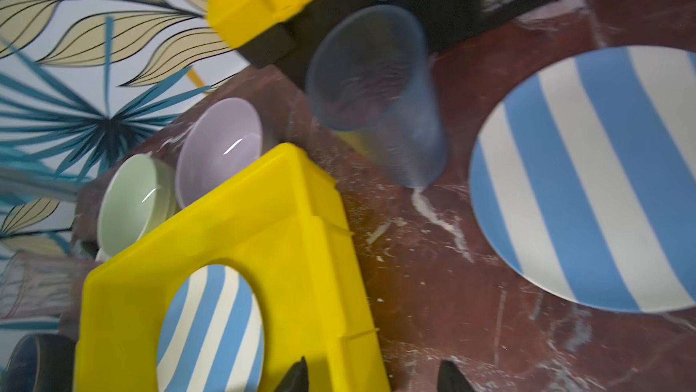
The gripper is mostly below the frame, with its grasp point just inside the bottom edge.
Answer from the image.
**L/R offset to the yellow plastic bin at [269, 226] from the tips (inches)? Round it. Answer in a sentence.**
The left/right gap between the gripper fingers and the yellow plastic bin at [269, 226] measures 5 inches to the left.

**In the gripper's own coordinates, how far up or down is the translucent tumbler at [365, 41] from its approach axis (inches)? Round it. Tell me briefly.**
Shift 4 inches up.

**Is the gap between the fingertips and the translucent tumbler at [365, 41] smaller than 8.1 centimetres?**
nope

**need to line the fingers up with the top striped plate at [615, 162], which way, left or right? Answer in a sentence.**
To reach the top striped plate at [615, 162], the hand has to go right.

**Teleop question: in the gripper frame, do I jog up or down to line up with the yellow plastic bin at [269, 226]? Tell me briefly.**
Move the gripper down.

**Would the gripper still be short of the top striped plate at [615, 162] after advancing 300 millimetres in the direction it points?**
nope

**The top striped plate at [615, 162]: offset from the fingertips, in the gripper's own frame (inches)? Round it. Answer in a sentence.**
It's 8 inches to the right, 1 inch up and 6 inches forward.

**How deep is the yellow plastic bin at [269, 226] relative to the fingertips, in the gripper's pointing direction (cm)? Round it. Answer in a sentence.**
The forward distance from the fingertips along the tool axis to the yellow plastic bin at [269, 226] is 26 centimetres.

